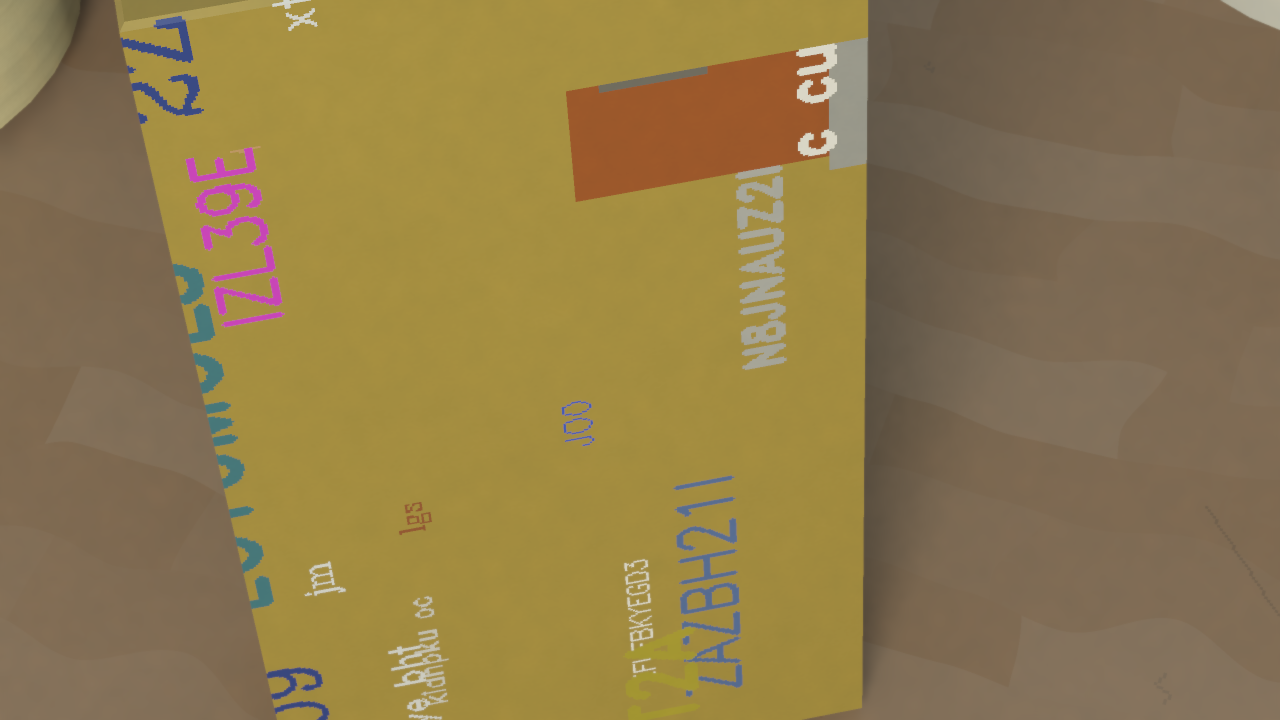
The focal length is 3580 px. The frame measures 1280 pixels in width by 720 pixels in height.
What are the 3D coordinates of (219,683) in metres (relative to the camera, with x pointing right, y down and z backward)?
(-0.067, 0.052, -0.572)

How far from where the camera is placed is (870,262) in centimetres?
61.9

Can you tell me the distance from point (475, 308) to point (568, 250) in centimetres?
1.5

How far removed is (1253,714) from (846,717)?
0.208ft

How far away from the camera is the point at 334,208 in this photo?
17.61 inches

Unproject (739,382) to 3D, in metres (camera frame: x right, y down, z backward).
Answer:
(0.014, 0.003, -0.491)

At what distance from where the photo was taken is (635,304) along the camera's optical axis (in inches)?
18.65

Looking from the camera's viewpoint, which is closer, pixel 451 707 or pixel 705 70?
pixel 705 70

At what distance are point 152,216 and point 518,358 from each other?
0.172m

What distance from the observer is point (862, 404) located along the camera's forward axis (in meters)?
0.501

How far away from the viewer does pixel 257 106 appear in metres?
0.430

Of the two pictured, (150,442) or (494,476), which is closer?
(494,476)

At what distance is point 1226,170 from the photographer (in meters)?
0.629

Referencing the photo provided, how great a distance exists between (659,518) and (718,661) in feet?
0.132

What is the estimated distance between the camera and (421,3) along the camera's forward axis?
0.422 metres

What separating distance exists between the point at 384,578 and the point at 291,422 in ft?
0.132

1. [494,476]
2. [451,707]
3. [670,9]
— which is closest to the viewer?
[670,9]

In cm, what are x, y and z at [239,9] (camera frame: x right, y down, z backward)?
(-4.7, -4.1, -41.7)

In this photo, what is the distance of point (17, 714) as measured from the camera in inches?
22.42

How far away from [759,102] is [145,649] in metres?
0.178

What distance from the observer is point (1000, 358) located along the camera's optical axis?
60.5 cm

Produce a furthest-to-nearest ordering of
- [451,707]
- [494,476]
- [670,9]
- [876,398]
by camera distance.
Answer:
[876,398], [451,707], [494,476], [670,9]

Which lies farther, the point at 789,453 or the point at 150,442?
the point at 150,442
